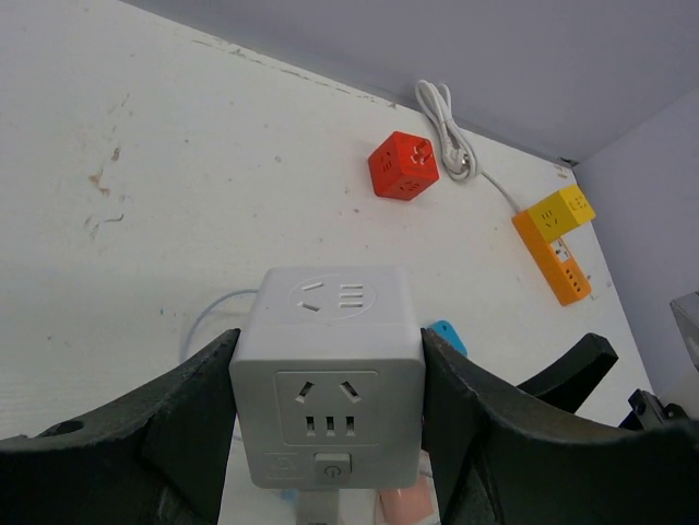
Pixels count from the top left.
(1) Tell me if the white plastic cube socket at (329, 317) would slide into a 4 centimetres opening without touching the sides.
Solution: No.
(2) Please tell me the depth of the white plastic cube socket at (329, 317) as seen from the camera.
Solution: 13 centimetres.
